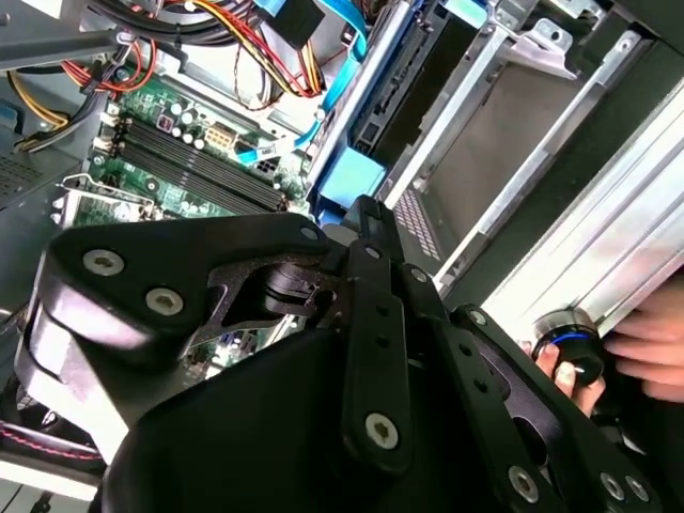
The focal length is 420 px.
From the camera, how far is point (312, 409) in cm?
7.2

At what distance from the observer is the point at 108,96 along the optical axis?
30.3 cm

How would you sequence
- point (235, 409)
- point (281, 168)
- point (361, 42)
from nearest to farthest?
1. point (235, 409)
2. point (361, 42)
3. point (281, 168)

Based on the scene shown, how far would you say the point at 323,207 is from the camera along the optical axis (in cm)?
20.4

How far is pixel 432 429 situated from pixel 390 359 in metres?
0.015

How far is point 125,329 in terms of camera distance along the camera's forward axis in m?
0.066

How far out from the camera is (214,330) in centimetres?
10.0

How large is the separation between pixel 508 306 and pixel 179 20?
37.6 centimetres

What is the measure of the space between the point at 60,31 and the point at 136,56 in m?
0.064

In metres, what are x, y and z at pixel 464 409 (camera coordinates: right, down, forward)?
(0.023, 0.029, 0.078)

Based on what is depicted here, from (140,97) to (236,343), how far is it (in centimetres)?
23.9

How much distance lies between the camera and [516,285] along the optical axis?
0.417 metres

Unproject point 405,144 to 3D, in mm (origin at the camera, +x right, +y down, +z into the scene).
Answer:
(30, -50, 193)

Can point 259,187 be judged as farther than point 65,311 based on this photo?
Yes

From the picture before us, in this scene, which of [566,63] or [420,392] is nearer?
[420,392]

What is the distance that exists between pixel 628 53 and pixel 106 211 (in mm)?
370

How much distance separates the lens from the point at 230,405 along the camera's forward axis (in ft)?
0.216

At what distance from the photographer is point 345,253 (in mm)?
122

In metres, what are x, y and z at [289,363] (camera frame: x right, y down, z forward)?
(-0.010, 0.020, 0.079)

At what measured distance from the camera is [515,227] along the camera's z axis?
0.626ft

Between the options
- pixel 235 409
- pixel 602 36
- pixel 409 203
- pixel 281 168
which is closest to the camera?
pixel 235 409

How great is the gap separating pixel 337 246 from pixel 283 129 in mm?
233

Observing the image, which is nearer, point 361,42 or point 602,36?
point 602,36
